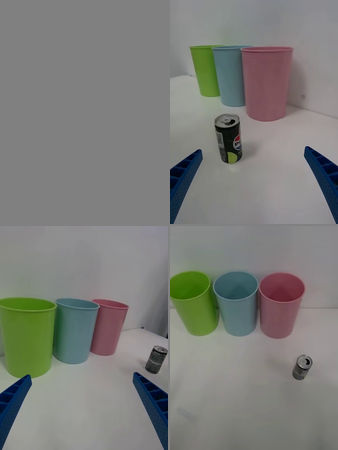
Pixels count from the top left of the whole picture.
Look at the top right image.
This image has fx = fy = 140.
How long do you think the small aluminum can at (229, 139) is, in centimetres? Looks like 11 centimeters.
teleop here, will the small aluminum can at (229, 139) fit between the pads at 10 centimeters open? yes
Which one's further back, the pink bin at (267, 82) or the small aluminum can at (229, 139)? The pink bin is the more distant one.
